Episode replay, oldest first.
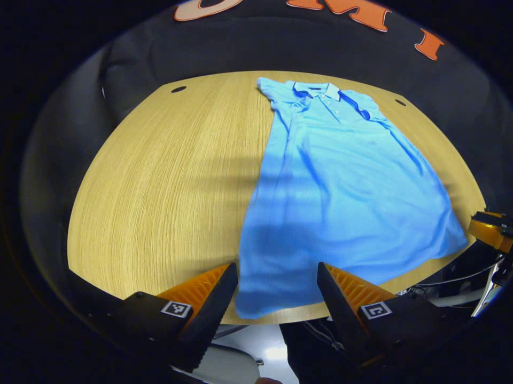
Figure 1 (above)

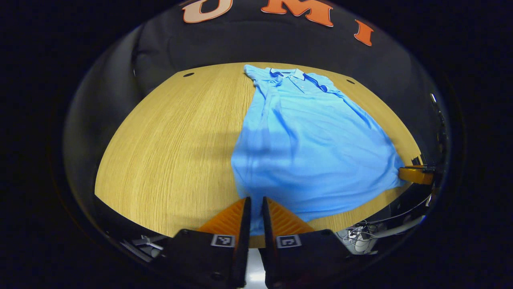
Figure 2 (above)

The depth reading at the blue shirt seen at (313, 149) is 20.2 centimetres.
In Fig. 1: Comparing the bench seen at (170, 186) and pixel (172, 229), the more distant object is the bench seen at (170, 186).
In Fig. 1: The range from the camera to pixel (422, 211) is 19.1 centimetres.
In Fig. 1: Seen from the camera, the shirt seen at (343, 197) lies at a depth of 21.7 centimetres.
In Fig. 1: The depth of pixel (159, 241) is 20.1 centimetres.
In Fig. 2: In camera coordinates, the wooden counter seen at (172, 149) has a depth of 20.4 centimetres.
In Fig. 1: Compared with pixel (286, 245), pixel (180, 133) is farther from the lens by 11.7 centimetres.
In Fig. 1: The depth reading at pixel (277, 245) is 19.2 centimetres.
